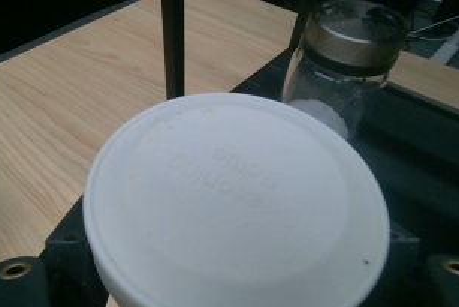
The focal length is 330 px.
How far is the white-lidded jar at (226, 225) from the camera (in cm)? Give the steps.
Actual span ≈ 6.0 cm
Edges: (86, 228), (389, 222)
Span in the image = √((389 − 86)² + (228 − 222)²) = 303 px
Depth = focal length × actual span ÷ span in the image = 330 × 6.0 ÷ 303 = 6.5 cm
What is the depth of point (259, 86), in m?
0.315
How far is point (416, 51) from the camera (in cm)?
162.6
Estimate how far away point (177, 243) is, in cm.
6.1
